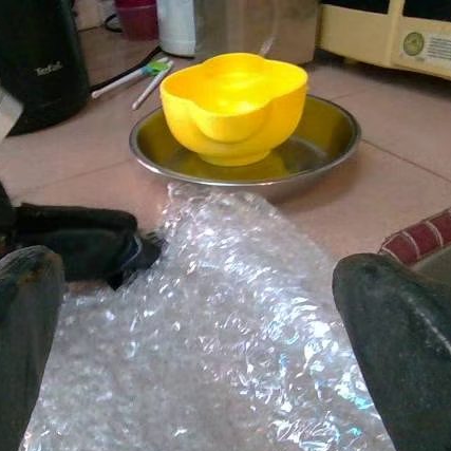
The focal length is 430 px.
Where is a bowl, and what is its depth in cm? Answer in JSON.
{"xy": [232, 115], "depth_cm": 26.6}
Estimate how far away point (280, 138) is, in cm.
30.0
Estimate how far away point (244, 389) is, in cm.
14.5
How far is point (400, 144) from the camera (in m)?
0.34
